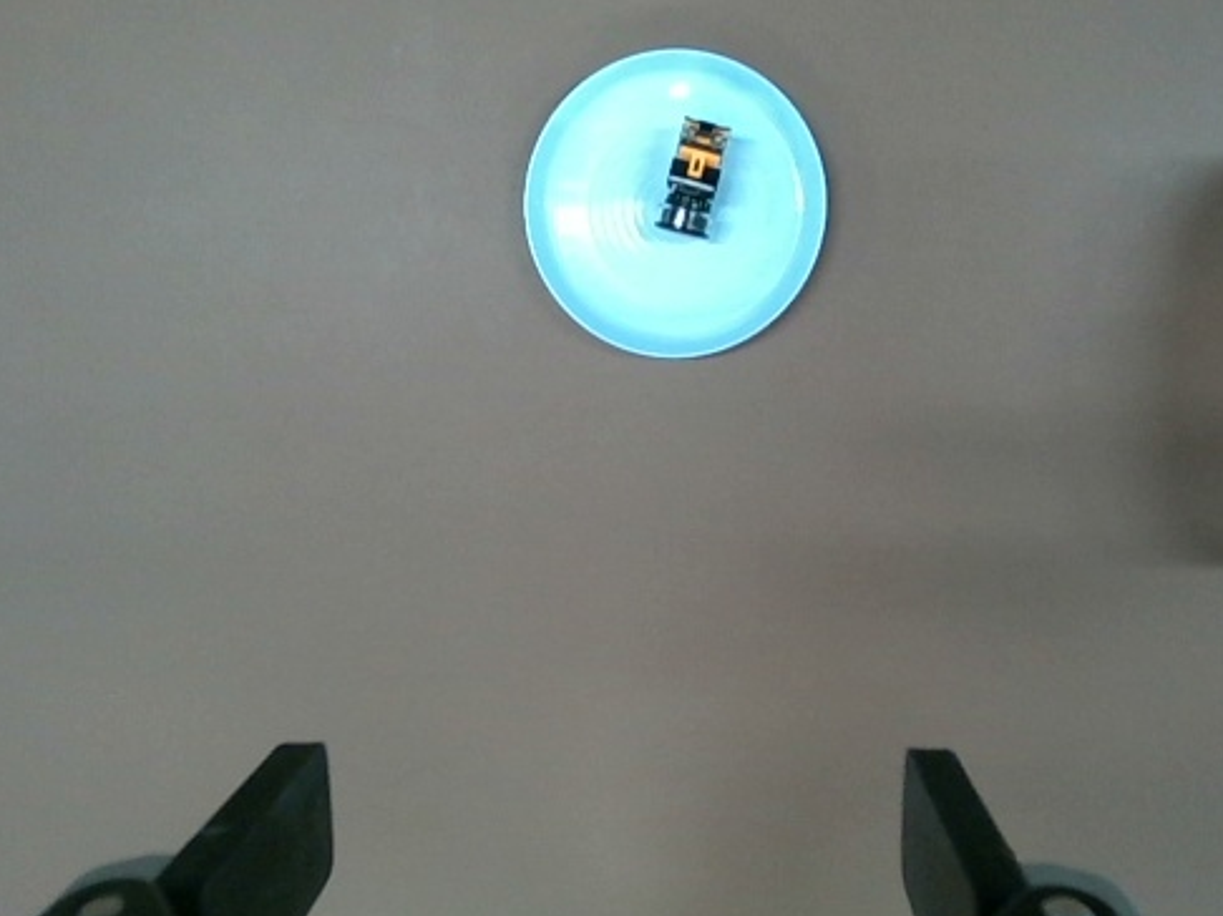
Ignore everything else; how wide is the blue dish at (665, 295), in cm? 18.5 centimetres
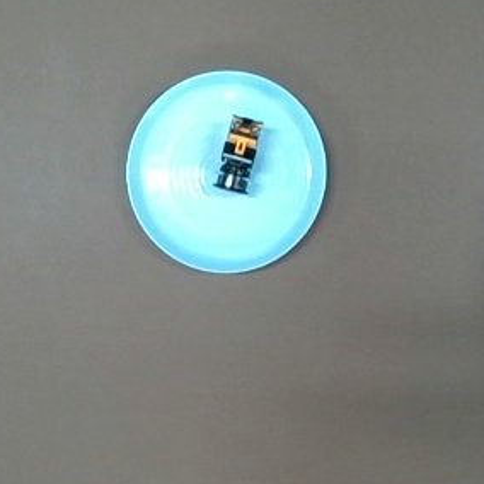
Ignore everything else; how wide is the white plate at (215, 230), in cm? 18.5 centimetres
